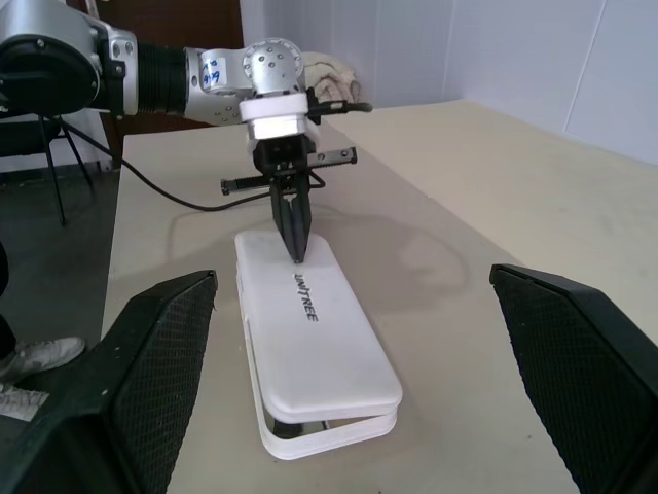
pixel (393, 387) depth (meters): 0.236
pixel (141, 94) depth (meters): 0.333
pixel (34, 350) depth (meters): 1.118
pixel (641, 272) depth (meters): 0.381
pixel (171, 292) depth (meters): 0.079
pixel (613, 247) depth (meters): 0.416
